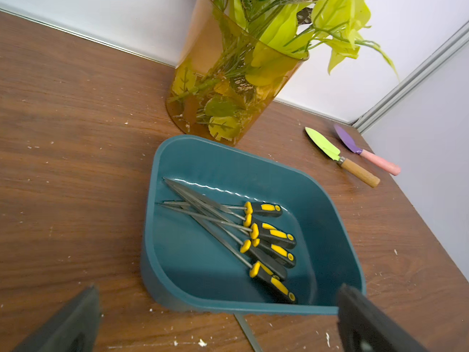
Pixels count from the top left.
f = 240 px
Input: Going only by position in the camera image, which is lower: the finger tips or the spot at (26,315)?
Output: the spot at (26,315)
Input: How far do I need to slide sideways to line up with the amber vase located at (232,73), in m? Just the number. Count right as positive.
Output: 0.023
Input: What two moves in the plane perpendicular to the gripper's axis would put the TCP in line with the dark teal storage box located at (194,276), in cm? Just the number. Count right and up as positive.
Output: (-2.1, -12.7)
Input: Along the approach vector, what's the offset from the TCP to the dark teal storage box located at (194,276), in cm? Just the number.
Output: 10.6
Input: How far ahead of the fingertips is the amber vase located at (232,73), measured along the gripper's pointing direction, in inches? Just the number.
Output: 10.4
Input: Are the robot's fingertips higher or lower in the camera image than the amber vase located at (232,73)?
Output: lower
